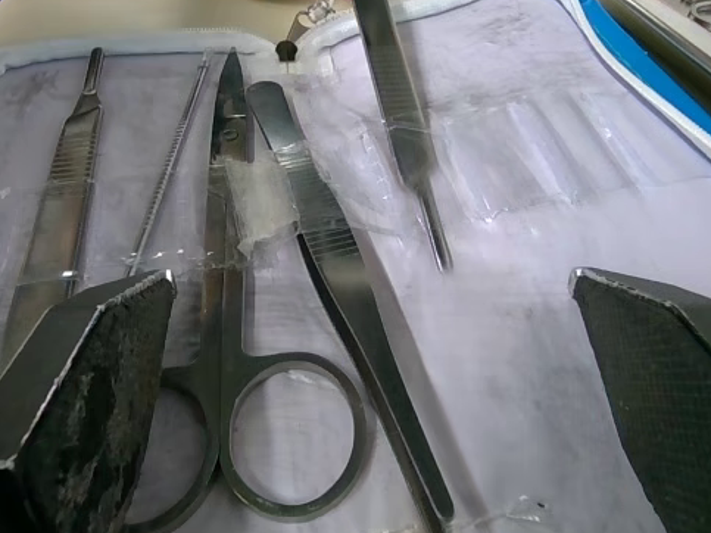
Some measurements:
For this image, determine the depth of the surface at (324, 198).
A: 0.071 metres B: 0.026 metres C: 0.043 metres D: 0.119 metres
D
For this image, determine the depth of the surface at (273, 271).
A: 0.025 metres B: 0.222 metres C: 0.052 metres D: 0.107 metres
D
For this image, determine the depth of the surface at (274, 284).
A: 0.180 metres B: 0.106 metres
B
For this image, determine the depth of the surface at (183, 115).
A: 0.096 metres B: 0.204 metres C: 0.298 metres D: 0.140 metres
D
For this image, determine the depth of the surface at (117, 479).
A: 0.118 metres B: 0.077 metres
B
